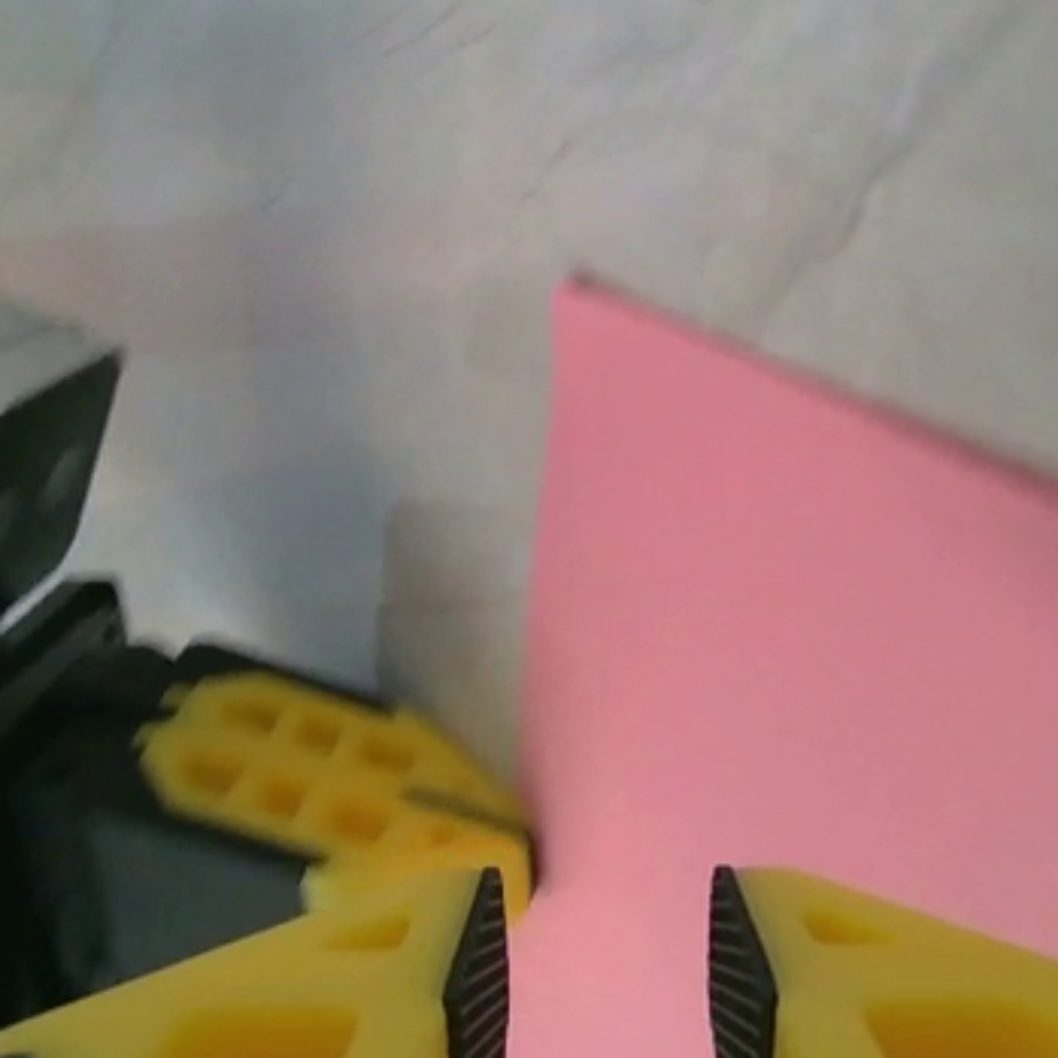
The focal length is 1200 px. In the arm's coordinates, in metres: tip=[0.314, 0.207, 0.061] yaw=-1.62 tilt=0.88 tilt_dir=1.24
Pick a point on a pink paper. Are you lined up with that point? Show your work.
Pink paper: pixel (838, 647)
Spot straight below the gripper: (984, 722)
Error right in the picture ≈ -0.019 m
Error up in the picture ≈ 0.003 m
Picture right, in the arm's axes = (cos(yaw), sin(yaw)) = (cos(-1.62), sin(-1.62)) = (-0.049, -0.999)
Picture up, in the arm's axes = (-sin(yaw), cos(yaw)) = (0.999, -0.049)
Move = error right × picture right + error up × picture up = -0.019 × (-0.049, -0.999) + 0.003 × (0.999, -0.049) = (0.004, 0.019) m
New position = tip + move = (0.314, 0.207) + (0.004, 0.019) = (0.318, 0.226) m
Length of the move = √(0.004² + 0.019²) = 0.019 m
Lined up (within 0.02 m)? 0.019 < 0.02, so yes
